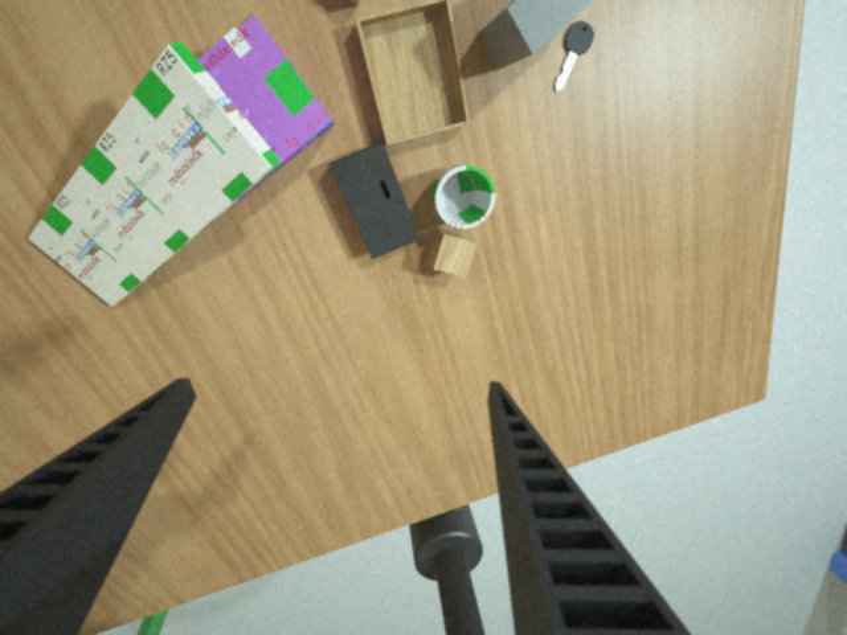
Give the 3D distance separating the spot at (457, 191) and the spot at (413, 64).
10 cm
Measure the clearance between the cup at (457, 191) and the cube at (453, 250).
1 cm
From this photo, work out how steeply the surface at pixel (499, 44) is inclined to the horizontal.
90°
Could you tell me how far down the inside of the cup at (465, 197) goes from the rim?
4 cm
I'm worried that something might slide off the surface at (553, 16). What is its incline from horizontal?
0°
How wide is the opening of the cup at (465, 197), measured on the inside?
4 cm
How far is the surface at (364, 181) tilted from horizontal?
0°
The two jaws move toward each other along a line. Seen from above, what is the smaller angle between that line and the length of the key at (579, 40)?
69°
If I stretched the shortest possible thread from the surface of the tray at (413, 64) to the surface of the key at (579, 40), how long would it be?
8 cm
